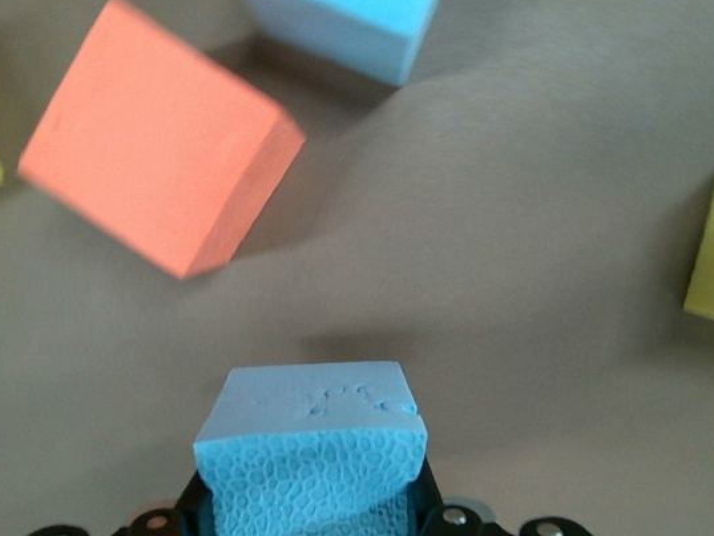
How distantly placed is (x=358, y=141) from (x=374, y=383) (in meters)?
0.103

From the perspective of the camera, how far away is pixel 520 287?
0.216m

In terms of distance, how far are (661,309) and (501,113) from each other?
4.14 inches

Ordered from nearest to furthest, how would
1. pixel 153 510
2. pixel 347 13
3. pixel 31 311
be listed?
pixel 153 510, pixel 347 13, pixel 31 311

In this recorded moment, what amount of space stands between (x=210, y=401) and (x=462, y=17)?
0.190m

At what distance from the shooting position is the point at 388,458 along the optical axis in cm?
12.4

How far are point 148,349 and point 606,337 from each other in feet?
0.642

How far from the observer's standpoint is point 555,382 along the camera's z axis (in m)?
0.219

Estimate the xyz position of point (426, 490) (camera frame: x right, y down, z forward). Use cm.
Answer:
(1.7, 5.6, 12.8)

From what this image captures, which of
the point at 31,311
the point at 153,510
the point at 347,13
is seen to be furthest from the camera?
the point at 31,311

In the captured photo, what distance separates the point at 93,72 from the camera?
6.07 inches

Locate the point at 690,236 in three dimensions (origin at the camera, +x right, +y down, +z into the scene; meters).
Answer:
(0.137, -0.013, 0.211)

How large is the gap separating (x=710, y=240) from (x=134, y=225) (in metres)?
0.214

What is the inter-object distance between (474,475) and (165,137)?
0.184 meters

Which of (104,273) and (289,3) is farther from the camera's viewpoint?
(104,273)

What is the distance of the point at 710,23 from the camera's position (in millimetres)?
203

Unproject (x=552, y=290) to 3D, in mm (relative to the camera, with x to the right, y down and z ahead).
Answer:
(82, 10, 215)

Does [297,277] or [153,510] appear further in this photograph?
[297,277]

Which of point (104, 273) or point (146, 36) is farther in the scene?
point (104, 273)

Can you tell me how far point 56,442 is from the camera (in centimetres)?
22.8

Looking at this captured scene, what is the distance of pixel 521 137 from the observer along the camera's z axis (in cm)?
20.9

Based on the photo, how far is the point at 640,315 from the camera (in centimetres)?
21.5

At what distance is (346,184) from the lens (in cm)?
21.3
